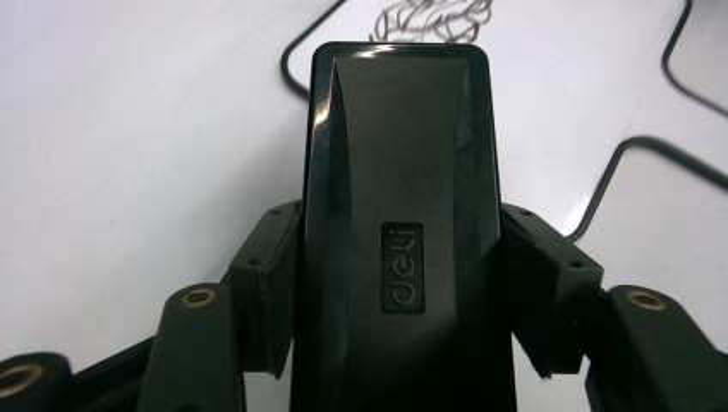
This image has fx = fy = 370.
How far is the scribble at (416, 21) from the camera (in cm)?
20.5
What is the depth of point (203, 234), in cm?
15.6
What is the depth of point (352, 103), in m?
0.089
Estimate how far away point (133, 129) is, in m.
0.173
